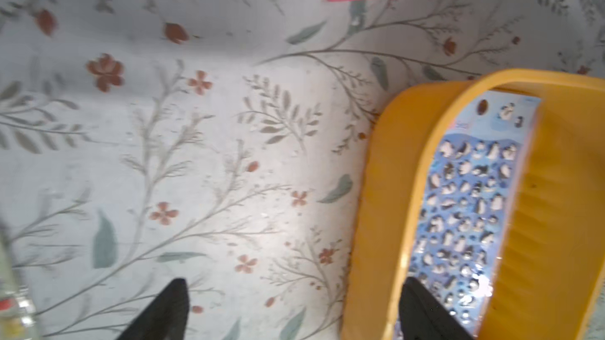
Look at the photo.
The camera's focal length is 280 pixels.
<question>Tell me the distance from the viewpoint to the blue penguin sheet located at [472, 179]. (in cm) Reply in plain English.</question>
<answer>20 centimeters or so.</answer>
<question>How far across, left or right, is the blue penguin sheet located at [472, 179] from the jaws? (in cm) Reply in plain English.</question>
<answer>13 centimeters right, approximately.</answer>
<question>what's the side-to-side gap from the fingers to the mustard-yellow storage box located at [584, 162]
(in cm) Reply in plain English.</question>
<answer>It's 20 centimeters right.</answer>
<question>What's the range from the camera to the mustard-yellow storage box located at [584, 162]? (in cm) Reply in plain English.</question>
<answer>That's 19 centimeters.</answer>
